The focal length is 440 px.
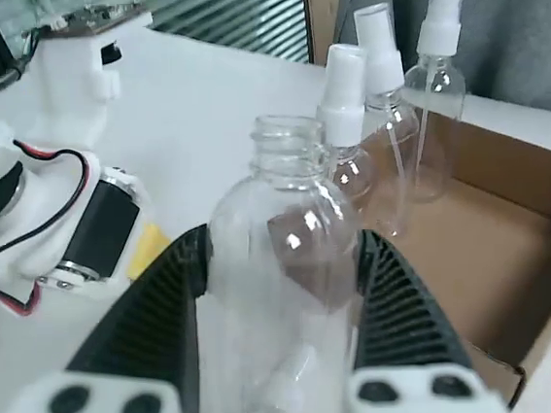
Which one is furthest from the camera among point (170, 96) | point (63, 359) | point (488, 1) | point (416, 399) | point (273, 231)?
point (170, 96)

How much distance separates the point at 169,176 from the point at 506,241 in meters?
0.30

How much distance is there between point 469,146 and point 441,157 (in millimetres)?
23

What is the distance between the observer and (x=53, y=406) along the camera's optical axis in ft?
0.24

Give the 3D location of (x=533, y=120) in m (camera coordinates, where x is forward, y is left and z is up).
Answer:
(0.421, -0.254, 0.084)

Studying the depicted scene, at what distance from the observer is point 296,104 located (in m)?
0.52

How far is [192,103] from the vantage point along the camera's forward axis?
21.46 inches

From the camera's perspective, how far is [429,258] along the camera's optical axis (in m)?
0.30

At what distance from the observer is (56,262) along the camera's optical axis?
210 mm

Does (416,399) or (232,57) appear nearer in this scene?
(416,399)

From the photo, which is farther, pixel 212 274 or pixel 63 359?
pixel 63 359

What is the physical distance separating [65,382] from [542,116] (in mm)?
472

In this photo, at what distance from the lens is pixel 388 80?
0.751ft

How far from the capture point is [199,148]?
0.46 meters

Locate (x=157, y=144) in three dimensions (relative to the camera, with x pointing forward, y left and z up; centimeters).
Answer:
(47.8, 12.6, 6.7)

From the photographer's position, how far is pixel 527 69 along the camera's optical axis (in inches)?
14.98

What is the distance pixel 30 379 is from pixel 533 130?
45.3 centimetres

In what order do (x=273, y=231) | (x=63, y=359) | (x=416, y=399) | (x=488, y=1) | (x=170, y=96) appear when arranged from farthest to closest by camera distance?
1. (x=170, y=96)
2. (x=488, y=1)
3. (x=63, y=359)
4. (x=273, y=231)
5. (x=416, y=399)

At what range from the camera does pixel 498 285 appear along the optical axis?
0.917 ft

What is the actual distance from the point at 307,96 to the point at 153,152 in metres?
0.19

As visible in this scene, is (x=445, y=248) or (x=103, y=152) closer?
(x=445, y=248)

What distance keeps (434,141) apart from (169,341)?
0.26 meters

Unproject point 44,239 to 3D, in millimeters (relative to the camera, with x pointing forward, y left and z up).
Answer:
(208, 106, -15)
